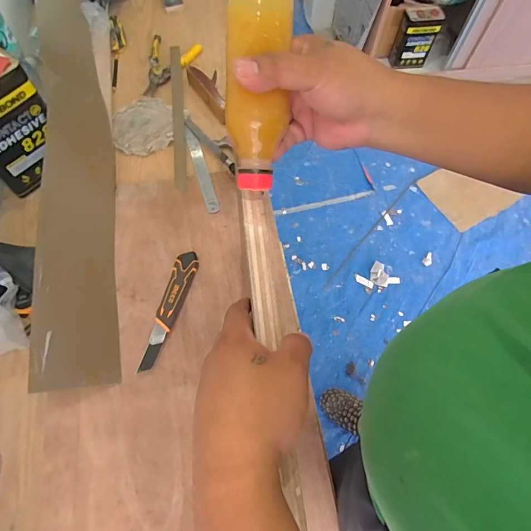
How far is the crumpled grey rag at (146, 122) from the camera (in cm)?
92.8
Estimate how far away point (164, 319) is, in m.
0.692
